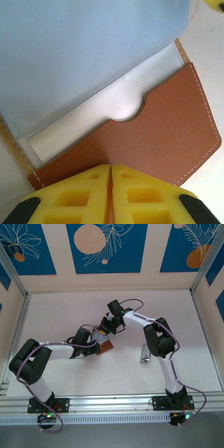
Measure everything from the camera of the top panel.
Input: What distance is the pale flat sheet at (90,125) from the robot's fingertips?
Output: 0.024 metres
